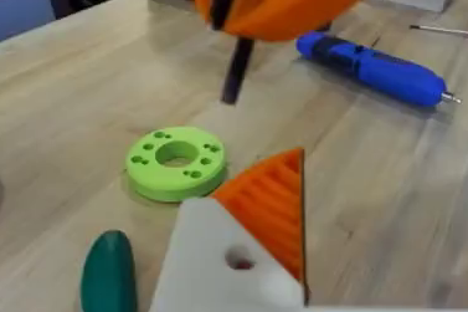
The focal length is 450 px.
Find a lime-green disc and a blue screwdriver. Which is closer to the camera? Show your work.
Lime-green disc: pixel (175, 162), depth ≈ 42.8 cm
Blue screwdriver: pixel (387, 73), depth ≈ 53.7 cm
Depths: 42.8 < 53.7
Closer to the camera: lime-green disc
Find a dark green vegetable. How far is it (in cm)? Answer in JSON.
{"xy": [109, 305], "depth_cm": 28.0}
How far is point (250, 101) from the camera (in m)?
0.529
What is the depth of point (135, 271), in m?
0.333
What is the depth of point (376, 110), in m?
0.535
